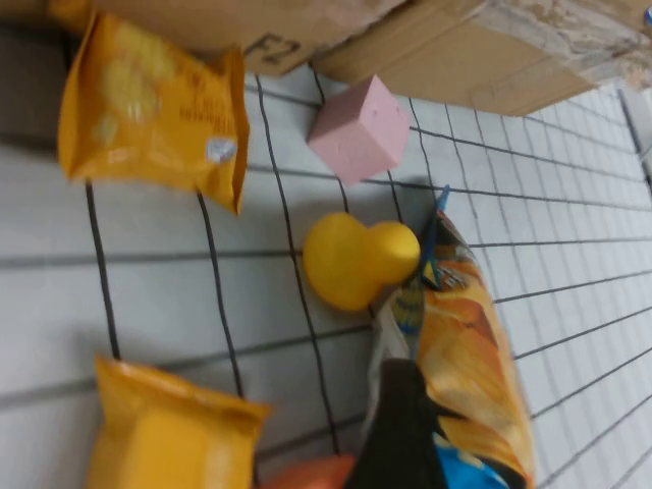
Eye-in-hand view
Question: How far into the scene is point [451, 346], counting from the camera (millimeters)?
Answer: 250 millimeters, roughly.

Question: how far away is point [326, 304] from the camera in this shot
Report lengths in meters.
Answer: Maybe 0.293 meters.

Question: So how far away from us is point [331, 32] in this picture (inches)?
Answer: That's 10.1 inches.

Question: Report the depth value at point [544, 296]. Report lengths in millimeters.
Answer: Estimated at 468 millimeters.

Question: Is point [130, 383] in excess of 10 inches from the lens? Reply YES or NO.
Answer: NO

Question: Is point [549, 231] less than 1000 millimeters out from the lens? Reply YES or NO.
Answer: YES

